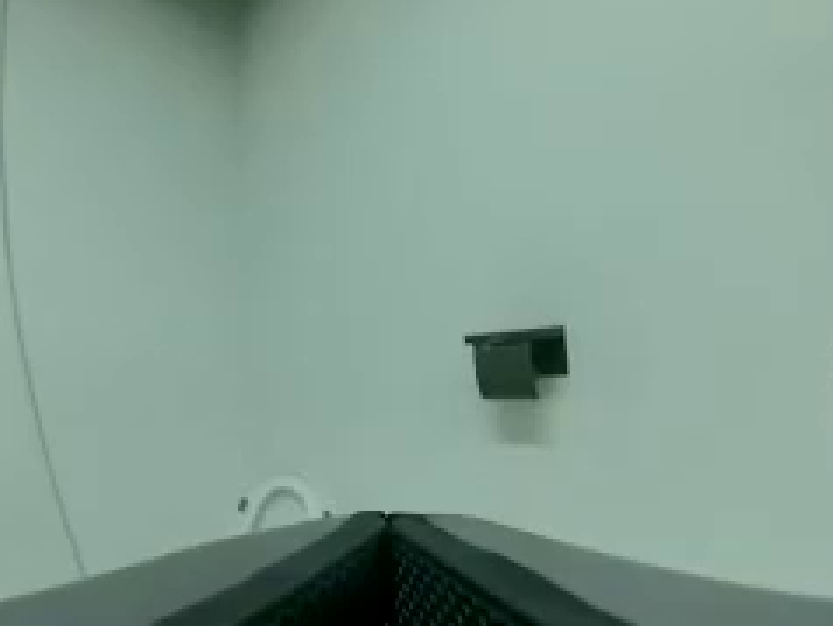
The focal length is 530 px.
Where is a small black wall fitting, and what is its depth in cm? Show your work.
Location: (516, 358)
Opposite edges: (473, 368), (563, 360)
Span in the image = √((563 - 473)² + (368 - 360)²) = 90 px
Physical span ≈ 18.6 cm
Distance from the camera = focal length × physical span / span in the image = 530 × 18.6 / 90 = 109.5 cm
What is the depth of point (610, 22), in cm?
99.7
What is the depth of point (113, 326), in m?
1.553
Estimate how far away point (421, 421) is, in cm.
127.5
